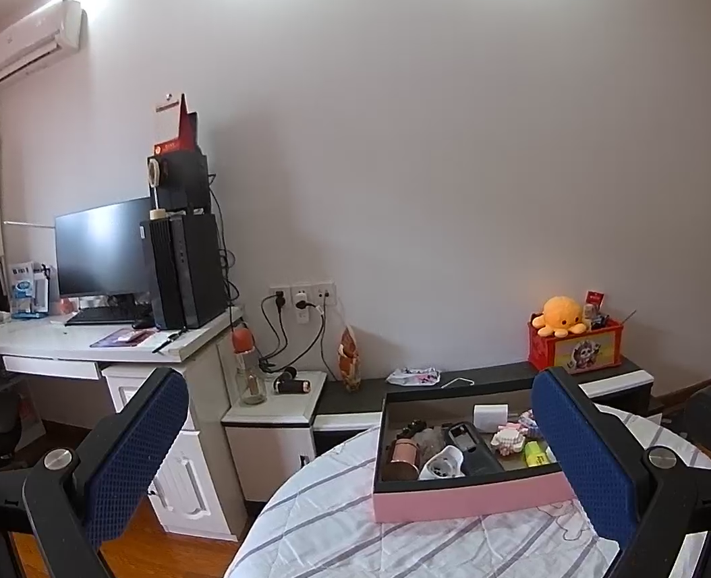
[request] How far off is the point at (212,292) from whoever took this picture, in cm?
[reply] 138.3 centimeters
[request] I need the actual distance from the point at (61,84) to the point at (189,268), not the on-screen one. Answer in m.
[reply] 1.334 meters
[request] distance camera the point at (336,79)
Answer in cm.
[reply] 140.5 centimeters
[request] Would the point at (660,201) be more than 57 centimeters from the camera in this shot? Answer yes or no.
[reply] yes
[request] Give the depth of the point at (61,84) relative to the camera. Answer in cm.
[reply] 149.0 centimeters
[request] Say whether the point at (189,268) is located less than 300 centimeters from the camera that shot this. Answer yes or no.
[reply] yes
